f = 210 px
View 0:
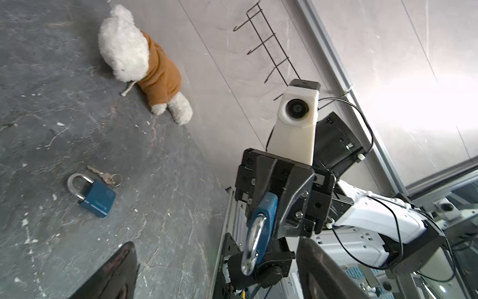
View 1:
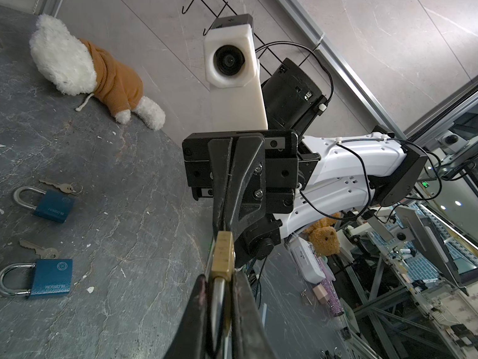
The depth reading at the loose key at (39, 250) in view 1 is 23.2 centimeters.
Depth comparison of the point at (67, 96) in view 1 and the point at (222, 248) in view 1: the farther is the point at (67, 96) in view 1.
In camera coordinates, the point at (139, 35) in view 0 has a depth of 41.2 centimeters.
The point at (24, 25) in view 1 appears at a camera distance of 44.5 centimeters.
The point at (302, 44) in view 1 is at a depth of 57.1 centimeters.
